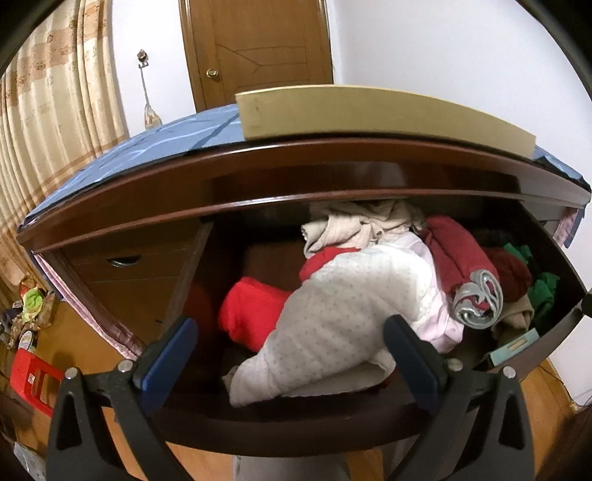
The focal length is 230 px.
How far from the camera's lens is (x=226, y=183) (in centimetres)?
15.0

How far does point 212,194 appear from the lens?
6.20 inches

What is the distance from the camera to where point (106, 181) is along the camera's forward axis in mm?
139

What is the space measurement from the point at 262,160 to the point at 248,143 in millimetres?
15

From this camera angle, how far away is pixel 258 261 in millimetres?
229

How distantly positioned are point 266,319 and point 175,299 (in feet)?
0.20

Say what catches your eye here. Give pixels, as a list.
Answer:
- open drawer (296,426)

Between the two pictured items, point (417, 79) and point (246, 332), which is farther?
point (417, 79)

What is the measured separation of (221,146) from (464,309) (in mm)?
197

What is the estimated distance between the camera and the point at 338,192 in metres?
0.16

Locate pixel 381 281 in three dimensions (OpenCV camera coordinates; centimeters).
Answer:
(5.2, 1.6, 11.9)

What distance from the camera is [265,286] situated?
16.6 cm

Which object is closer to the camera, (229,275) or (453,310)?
(453,310)

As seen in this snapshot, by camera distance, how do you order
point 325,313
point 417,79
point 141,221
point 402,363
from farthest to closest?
1. point 417,79
2. point 141,221
3. point 325,313
4. point 402,363

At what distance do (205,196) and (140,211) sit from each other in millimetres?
65

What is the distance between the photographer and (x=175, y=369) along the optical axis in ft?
0.25

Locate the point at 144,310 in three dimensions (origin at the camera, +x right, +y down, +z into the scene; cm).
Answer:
(-25.0, 10.0, 32.5)

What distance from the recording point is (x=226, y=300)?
0.514 ft
